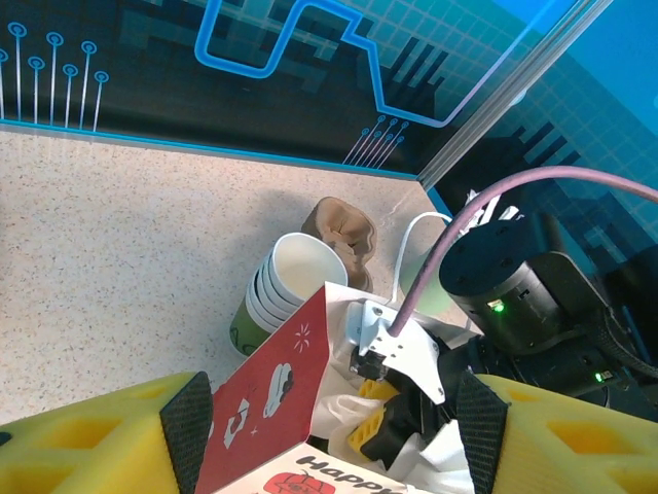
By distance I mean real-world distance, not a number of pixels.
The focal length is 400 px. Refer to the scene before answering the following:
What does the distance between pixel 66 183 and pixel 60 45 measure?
0.17m

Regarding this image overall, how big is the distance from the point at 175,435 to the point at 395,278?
0.69 meters

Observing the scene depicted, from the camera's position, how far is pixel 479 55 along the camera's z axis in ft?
2.62

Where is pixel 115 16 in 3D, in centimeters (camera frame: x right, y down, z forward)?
(-27.1, -29.2, 50.4)

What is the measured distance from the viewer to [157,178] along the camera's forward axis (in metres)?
0.61

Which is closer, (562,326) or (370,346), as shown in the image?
(562,326)

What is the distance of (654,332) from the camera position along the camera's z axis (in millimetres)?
207

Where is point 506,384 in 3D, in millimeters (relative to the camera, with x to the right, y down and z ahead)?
(37, 28, 82)

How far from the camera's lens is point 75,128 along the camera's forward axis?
0.60 m

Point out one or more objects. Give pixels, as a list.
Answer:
- green cup [293,284]

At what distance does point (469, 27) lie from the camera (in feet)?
2.39

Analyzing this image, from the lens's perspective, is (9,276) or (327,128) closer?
(9,276)

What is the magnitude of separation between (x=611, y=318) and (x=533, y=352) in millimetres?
43

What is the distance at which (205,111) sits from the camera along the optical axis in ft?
2.20

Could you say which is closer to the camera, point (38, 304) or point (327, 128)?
point (38, 304)

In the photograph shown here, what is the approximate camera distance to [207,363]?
47.9 cm

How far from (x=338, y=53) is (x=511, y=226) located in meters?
0.56

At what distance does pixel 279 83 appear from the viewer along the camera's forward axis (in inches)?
26.73
